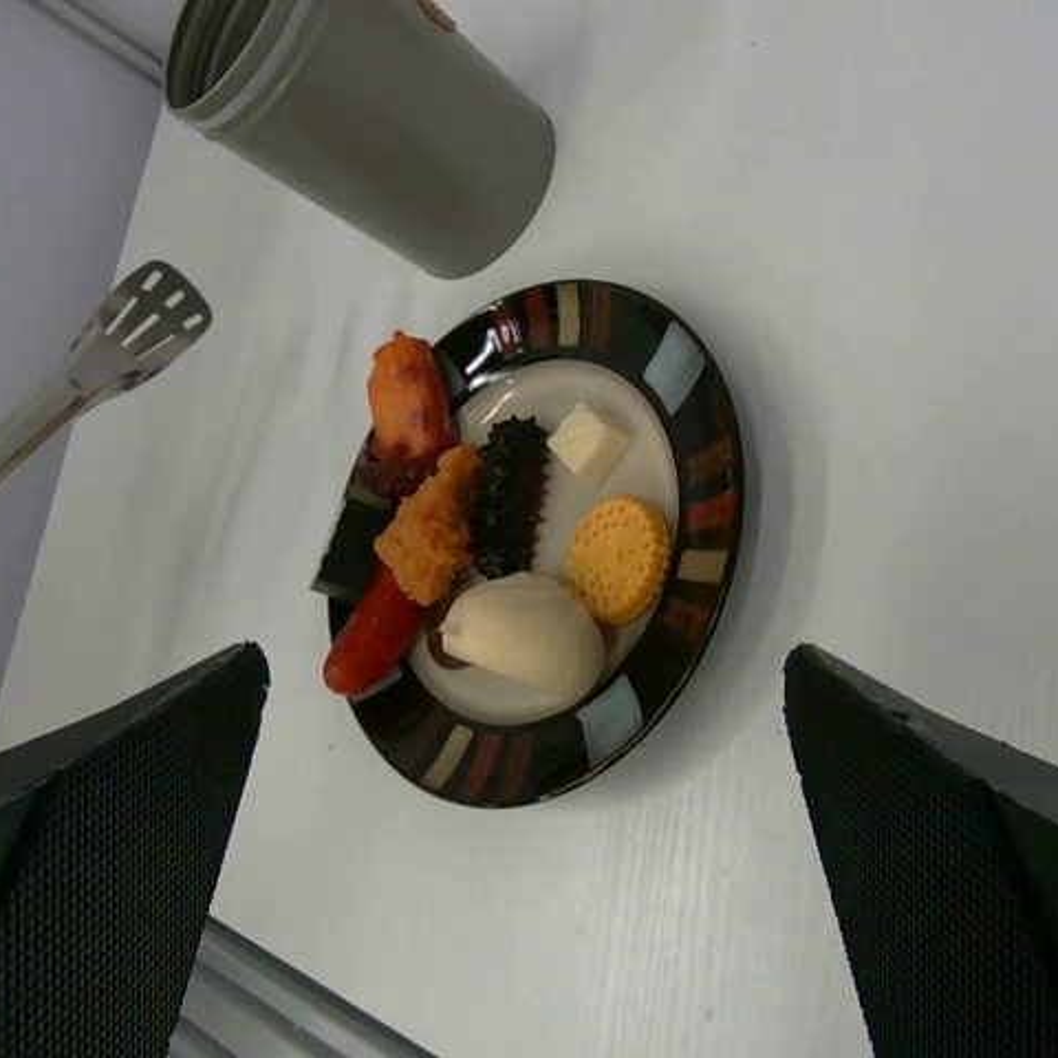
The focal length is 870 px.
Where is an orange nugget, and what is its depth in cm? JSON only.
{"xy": [424, 545], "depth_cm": 35.3}
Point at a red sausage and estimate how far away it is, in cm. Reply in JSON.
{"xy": [386, 622], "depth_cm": 37.8}
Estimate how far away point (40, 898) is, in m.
0.082
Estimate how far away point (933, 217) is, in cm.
30.1
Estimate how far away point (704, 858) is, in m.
0.297
